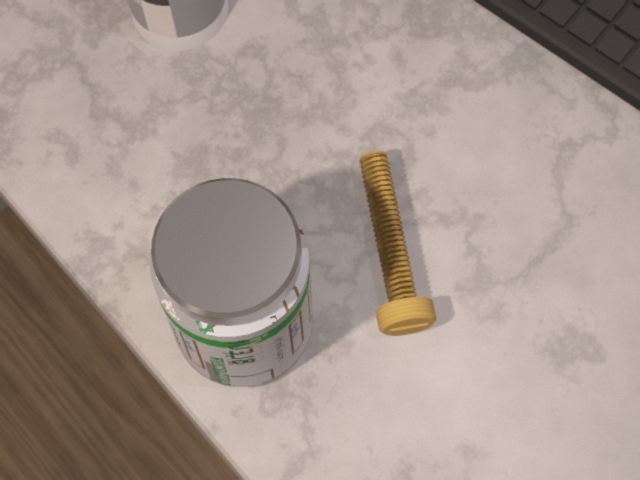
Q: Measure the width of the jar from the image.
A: Around 70 mm.
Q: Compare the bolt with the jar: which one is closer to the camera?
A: The jar.
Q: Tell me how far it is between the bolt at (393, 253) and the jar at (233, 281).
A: Around 129 mm.
